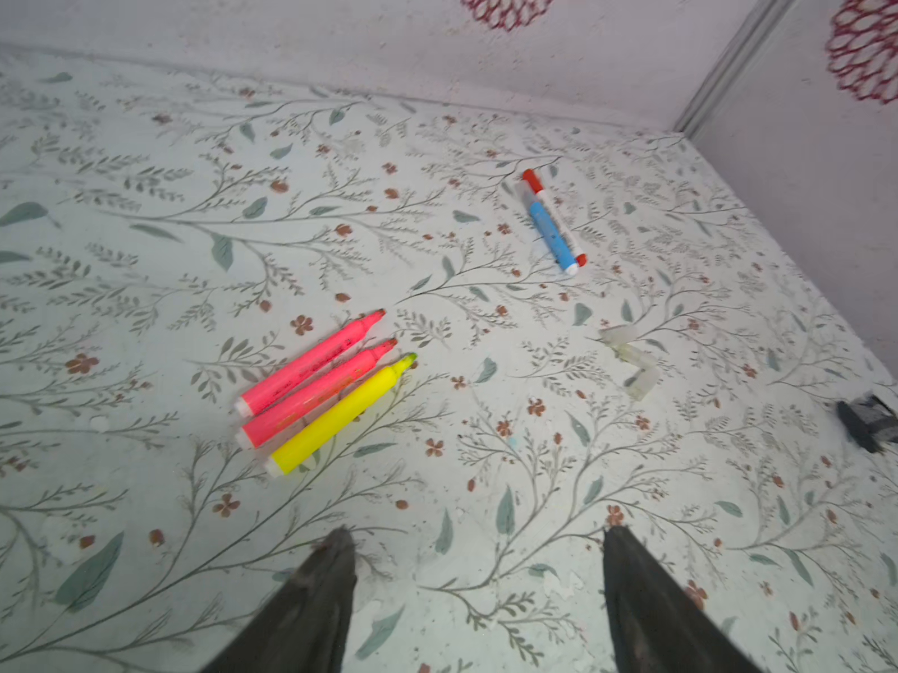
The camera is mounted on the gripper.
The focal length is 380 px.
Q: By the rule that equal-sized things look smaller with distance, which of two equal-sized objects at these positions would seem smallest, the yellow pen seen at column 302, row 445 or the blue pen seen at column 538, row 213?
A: The blue pen
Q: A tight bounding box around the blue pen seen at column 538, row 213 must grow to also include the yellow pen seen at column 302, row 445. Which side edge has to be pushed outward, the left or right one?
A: Left
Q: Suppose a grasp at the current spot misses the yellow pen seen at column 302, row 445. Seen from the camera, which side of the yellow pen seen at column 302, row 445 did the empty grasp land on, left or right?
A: Right
